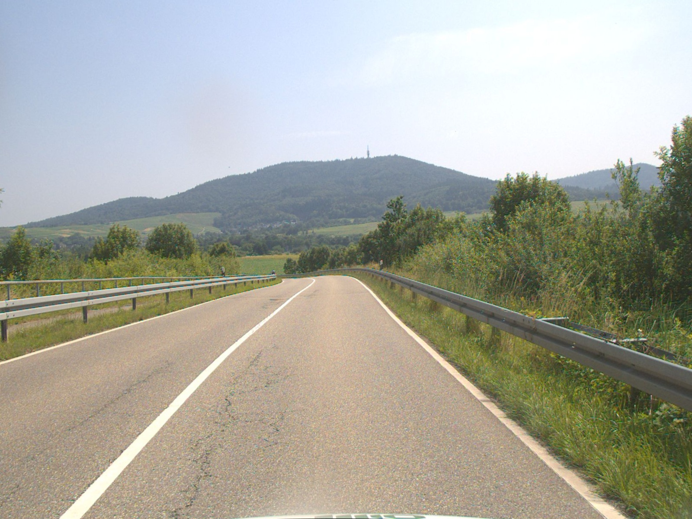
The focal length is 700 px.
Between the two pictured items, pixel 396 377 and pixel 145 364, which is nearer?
pixel 396 377

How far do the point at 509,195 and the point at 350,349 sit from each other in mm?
19017

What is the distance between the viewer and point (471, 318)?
12.3 metres

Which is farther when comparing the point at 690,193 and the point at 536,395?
the point at 690,193

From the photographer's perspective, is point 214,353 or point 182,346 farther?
point 182,346

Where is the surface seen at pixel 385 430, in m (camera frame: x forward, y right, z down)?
(5.88, 0.33, 1.37)

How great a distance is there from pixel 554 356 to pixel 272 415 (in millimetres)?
3894

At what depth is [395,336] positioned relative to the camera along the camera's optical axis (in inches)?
490

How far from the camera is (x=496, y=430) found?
19.6 feet

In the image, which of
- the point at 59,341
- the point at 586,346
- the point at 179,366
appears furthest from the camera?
the point at 59,341

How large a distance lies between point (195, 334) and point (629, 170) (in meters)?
9.18

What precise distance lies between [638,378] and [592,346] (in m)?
1.08

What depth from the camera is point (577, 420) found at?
18.4ft

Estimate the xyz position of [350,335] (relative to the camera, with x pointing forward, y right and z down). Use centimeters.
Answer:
(1263, 9, 131)

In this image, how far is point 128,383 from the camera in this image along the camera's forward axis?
7854 millimetres

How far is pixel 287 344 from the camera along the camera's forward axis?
1138cm

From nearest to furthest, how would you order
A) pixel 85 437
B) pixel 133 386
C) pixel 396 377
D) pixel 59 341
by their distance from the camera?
1. pixel 85 437
2. pixel 133 386
3. pixel 396 377
4. pixel 59 341

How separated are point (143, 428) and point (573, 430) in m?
3.46

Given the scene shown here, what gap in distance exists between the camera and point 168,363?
30.7 ft

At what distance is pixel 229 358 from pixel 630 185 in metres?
9.95

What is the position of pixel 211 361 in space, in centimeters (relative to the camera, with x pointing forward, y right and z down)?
(954, -184, 133)

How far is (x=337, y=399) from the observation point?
708 centimetres

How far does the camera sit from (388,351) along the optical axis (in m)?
10.4
